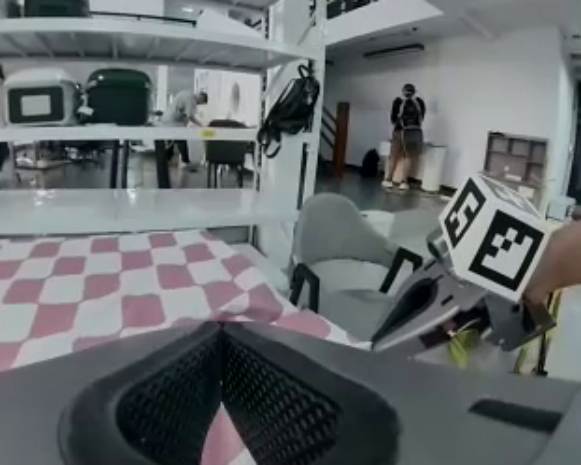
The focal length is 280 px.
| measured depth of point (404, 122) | 4.29 meters |
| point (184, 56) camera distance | 1.29 meters |
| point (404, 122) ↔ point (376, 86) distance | 1.16 meters |
